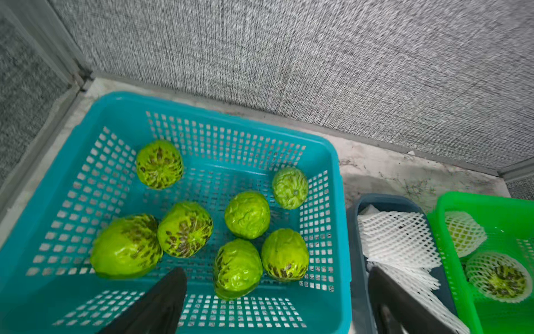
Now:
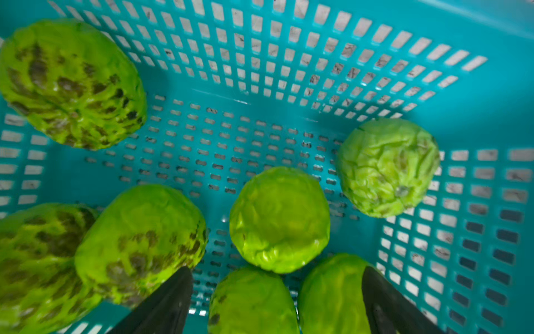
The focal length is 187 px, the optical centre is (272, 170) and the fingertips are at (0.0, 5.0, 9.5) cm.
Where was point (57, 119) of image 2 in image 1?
[154, 173]
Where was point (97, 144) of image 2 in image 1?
[162, 185]
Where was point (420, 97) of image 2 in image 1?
[296, 159]
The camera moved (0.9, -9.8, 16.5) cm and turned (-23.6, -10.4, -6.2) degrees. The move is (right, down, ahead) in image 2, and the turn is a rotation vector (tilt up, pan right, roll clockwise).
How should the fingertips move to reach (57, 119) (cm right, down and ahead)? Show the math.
Match in image 1: (154, 173)
Lens distortion: small
With the camera's turn undone = (154, 173) rotated by (23.6, 10.4, 6.2) degrees = (194, 84)
Shift in x = 194 - 57 = 137 px
Pixels from centre = 194 - 272 = -78 px
Depth = (focal length × move right - pixels from centre × move ahead) / shift = (187 × 0.9 - (-78) × 16.5) / 137 = (168.3 - (-1287)) / 137 = 1455.3 / 137 = 10.6 cm
Right of the camera ≈ -12.3 cm
Down from the camera ≈ -2.7 cm
From the fingertips = (right, down, depth) - fingertips = (-12.3, -2.7, 10.6) - (0.0, 5.0, 9.5) = (-12.3, -7.7, 1.1) cm
Between the fingers? no
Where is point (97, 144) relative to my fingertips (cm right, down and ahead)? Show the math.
Match in image 1: (162, 185)
Lens distortion: small
With the camera's turn undone = (162, 185) rotated by (23.6, 10.4, 6.2) degrees = (202, 97)
Shift in x = 202 - 97 = 105 px
Pixels from centre = 202 - 272 = -70 px
Depth = (focal length × move right - pixels from centre × move ahead) / shift = (187 × 0.9 - (-70) × 16.5) / 105 = (168.3 - (-1155)) / 105 = 1323.3 / 105 = 12.6 cm
Right of the camera = (x - centre x) × depth / focal length = (97 - 272) × 12.6 / 187 = -11.8 cm
Down from the camera = (y - centre y) × depth / focal length = (144 - 170) × 12.6 / 187 = -1.8 cm
From the fingertips = (right, down, depth) - fingertips = (-11.8, -1.8, 12.6) - (0.0, 5.0, 9.5) = (-11.8, -6.8, 3.1) cm
Between the fingers? no
